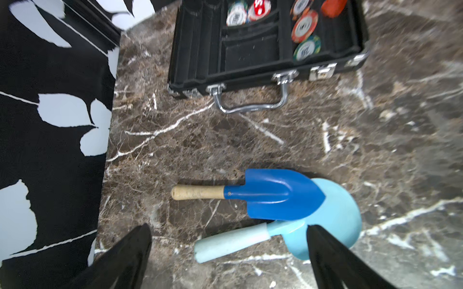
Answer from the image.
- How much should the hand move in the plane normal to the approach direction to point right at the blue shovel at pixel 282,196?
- Right by 6.7 centimetres, down by 5.9 centimetres.
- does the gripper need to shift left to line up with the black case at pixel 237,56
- Nope.
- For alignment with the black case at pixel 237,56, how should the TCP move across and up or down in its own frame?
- Right by 1.7 centimetres, up by 8.2 centimetres.
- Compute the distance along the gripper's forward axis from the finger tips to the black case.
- Approximately 25.4 centimetres.
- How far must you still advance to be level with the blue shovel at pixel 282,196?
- Approximately 8.6 centimetres.
